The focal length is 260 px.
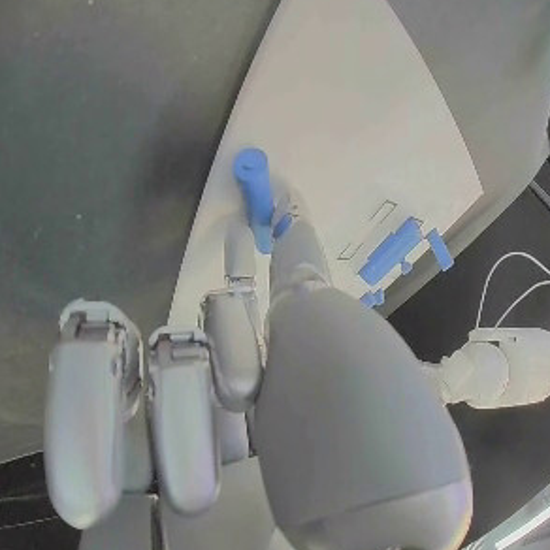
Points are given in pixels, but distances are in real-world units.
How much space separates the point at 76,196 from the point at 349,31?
4.37 inches

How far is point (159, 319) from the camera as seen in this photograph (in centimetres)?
16.6

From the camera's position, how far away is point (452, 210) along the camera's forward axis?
0.929 feet

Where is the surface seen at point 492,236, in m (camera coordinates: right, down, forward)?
(0.629, -0.105, 0.579)

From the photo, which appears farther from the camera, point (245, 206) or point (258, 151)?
point (245, 206)

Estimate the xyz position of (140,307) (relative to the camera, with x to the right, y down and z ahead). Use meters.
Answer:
(-0.084, 0.015, 0.148)

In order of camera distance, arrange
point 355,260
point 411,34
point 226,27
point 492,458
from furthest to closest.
point 492,458, point 355,260, point 411,34, point 226,27

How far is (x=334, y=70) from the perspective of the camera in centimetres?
8.9

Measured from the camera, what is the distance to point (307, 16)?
0.069 meters

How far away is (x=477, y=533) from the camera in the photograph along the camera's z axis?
26.18 inches

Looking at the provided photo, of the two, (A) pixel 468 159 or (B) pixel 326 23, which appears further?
(A) pixel 468 159

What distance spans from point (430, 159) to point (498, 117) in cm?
10.0

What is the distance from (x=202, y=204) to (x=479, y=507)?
130.9 centimetres

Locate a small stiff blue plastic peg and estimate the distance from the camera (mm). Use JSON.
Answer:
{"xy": [253, 185], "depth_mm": 102}

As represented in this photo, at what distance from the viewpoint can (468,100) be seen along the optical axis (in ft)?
0.442

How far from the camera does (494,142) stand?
19.8cm

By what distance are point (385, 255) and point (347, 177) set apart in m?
0.078

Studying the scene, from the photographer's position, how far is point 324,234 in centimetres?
17.9
